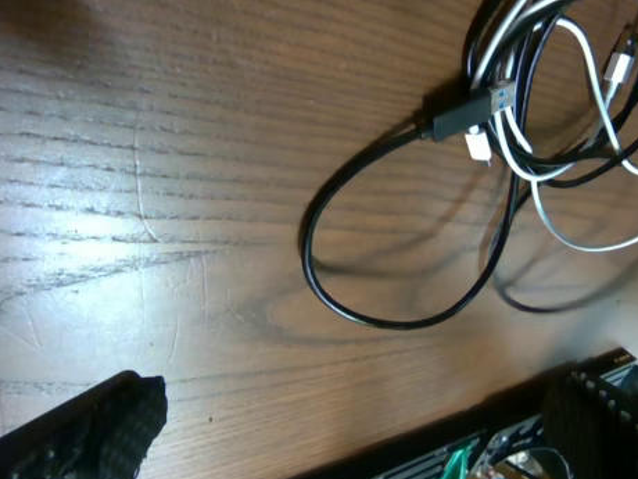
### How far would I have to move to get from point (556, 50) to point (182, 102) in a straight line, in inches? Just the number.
6.8

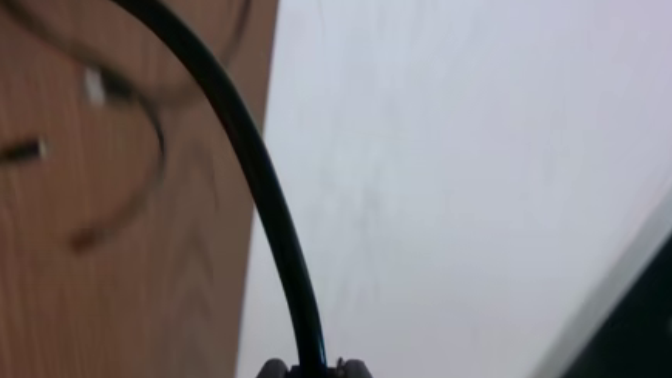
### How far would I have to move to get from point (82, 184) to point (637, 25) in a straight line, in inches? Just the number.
16.1

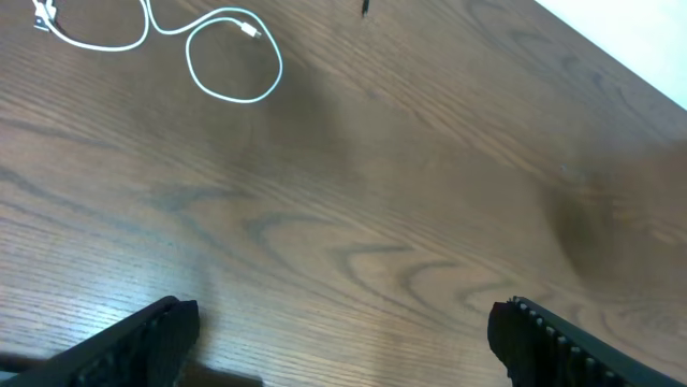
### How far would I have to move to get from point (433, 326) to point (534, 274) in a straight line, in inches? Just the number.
8.1

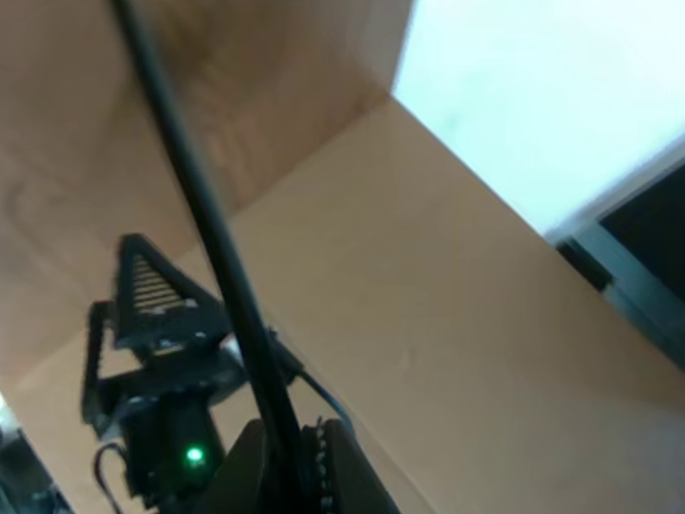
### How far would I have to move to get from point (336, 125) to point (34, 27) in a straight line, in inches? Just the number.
22.5

